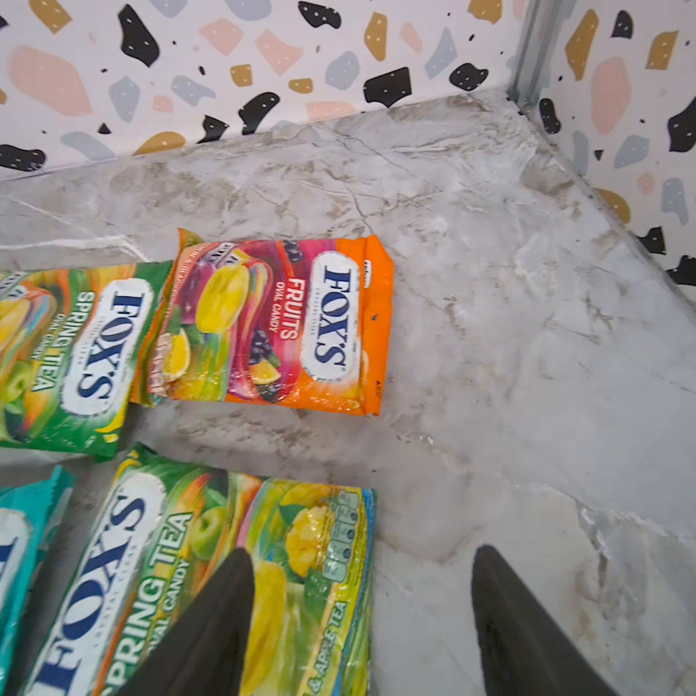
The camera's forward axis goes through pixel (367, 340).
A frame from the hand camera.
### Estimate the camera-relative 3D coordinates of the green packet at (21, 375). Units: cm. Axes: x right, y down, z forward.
(-20.8, 1.7, 23.6)

